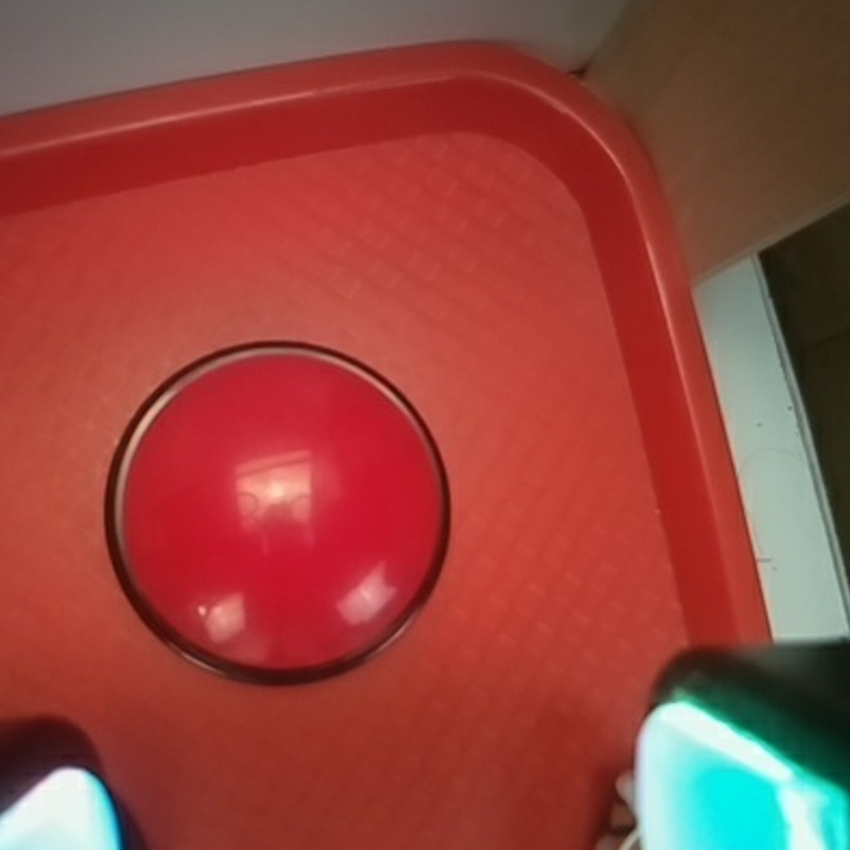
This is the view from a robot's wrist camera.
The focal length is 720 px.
Question: Looking at the red button at (316, 505), how wide is it?
[A] 7.6 centimetres [B] 16.1 centimetres
Answer: [A] 7.6 centimetres

Question: What distance is the red button at (316, 505) from the camera at?
[A] 9.8 centimetres [B] 15.8 centimetres
Answer: [B] 15.8 centimetres

